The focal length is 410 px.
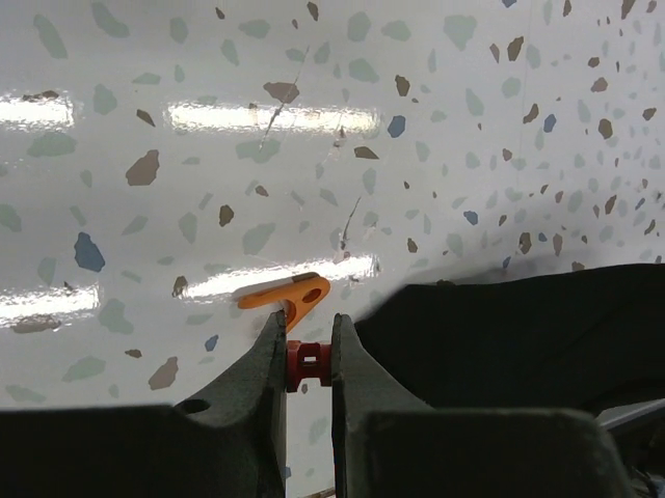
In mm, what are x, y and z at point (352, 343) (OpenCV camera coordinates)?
(4, 25, 111)

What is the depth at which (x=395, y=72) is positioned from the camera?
0.867 feet

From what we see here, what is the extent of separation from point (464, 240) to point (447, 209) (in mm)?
31

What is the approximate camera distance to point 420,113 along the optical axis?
0.910 ft

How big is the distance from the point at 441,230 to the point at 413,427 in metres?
0.274

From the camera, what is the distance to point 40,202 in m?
0.199

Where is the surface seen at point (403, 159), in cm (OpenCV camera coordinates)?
(4.4, -6.4, 27.8)

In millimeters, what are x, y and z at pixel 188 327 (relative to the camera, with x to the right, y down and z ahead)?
(-89, 45, 240)

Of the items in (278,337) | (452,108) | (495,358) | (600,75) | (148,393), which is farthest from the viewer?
(600,75)

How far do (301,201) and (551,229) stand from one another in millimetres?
230

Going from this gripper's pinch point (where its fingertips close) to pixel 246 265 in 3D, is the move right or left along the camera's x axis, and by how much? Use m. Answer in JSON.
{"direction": "left", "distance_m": 0.048}

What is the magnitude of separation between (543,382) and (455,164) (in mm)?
159

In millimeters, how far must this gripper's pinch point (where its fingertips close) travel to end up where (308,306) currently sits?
107

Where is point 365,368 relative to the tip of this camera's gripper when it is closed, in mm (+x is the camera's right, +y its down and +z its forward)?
(14, 2, -56)

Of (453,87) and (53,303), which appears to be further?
(453,87)

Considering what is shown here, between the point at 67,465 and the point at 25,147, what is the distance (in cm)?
21.9

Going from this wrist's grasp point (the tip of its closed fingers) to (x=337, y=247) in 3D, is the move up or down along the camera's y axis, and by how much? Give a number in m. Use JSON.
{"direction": "up", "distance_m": 0.028}

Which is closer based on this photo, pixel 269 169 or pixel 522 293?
pixel 269 169

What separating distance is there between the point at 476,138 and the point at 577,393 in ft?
0.606

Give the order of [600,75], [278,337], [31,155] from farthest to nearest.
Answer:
[600,75]
[31,155]
[278,337]

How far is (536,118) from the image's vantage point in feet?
1.053

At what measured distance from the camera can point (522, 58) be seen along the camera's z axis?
0.304m

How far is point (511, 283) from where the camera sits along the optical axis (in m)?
0.287

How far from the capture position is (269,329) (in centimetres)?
12.5

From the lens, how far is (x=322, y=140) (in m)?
0.253

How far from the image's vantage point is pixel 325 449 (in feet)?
0.970

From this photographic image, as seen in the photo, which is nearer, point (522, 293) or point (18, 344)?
point (18, 344)
